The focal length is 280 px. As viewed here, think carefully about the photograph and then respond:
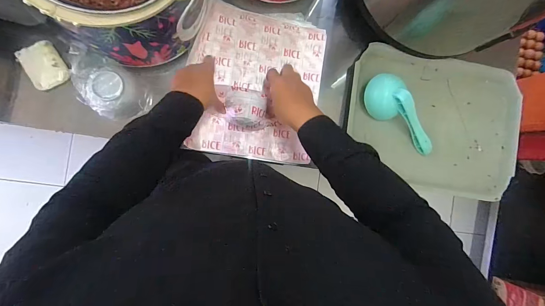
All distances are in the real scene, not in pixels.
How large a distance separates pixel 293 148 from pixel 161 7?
0.337 meters

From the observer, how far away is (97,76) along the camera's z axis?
0.485 metres

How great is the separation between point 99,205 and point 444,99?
0.692 meters

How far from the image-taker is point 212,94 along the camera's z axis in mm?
495

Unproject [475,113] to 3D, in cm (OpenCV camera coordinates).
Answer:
(46.5, -9.0, 64.0)

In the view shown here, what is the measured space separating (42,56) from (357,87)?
60.6 cm

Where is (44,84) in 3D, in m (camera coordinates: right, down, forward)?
(-0.414, -0.125, 0.510)

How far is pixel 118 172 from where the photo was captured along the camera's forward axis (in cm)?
37.5

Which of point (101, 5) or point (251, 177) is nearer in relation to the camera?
point (101, 5)

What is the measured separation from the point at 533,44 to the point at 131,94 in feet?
5.577

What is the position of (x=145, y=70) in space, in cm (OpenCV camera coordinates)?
(-24.2, -15.6, 53.2)

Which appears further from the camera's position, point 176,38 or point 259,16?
point 259,16

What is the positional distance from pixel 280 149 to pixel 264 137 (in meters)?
0.041

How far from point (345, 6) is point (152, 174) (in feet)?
1.774

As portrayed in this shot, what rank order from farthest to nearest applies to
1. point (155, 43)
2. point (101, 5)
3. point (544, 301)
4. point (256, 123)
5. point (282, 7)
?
point (544, 301)
point (282, 7)
point (256, 123)
point (155, 43)
point (101, 5)

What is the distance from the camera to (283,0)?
1.865 ft

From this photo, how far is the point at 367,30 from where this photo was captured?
59.6cm

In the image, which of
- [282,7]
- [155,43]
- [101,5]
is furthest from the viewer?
[282,7]

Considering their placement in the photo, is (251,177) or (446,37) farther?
(446,37)

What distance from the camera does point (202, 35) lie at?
21.62 inches

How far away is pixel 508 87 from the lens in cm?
63.8

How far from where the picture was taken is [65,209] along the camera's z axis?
32.0cm

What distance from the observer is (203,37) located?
551mm
